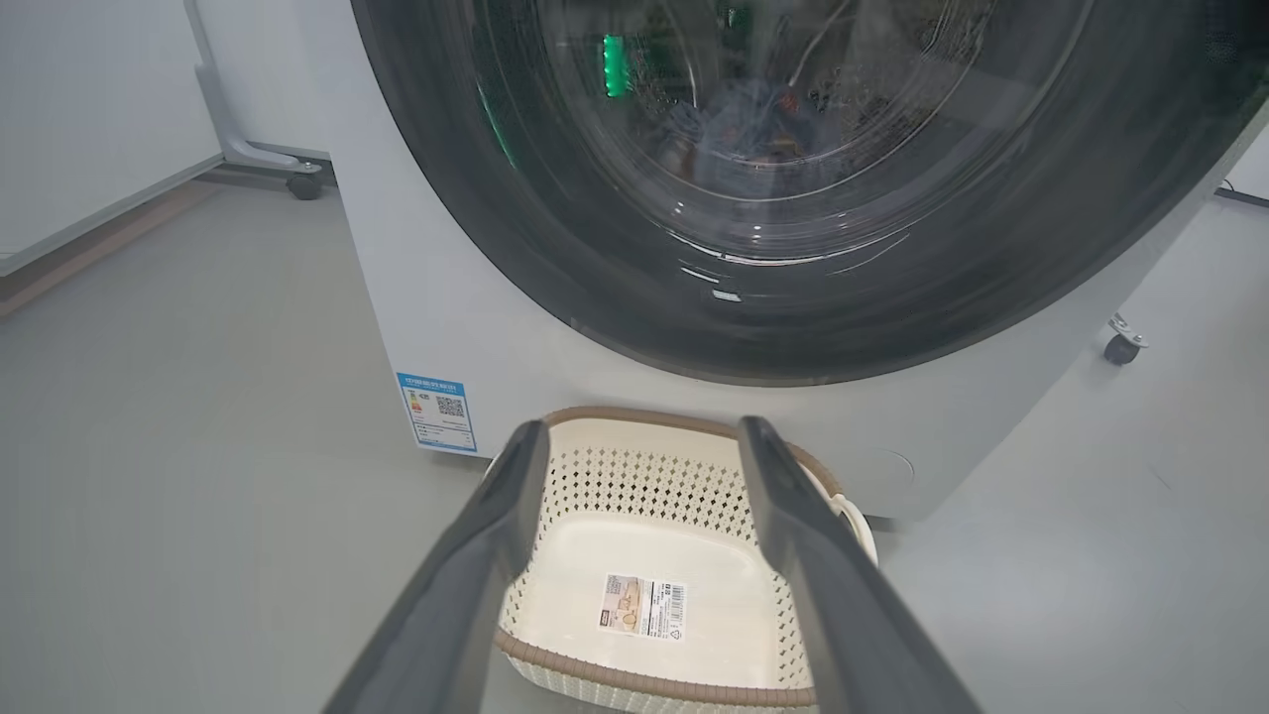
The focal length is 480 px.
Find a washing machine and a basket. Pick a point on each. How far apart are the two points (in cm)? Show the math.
Washing machine: at (777, 226), depth: about 33.4 cm
Basket: at (645, 541), depth: about 47.3 cm
Difference across the image: about 28.9 cm
Depth difference = 47.3 - 33.4 = 13.9 cm
Straight-line distance = sqrt(difference across the image^2 + depth difference^2) = sqrt(28.9^2 + 13.9^2) = 32.1 cm
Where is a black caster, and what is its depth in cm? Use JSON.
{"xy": [301, 184], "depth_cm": 94.5}
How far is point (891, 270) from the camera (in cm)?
30.4
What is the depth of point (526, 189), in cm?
28.9
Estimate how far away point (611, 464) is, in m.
0.455
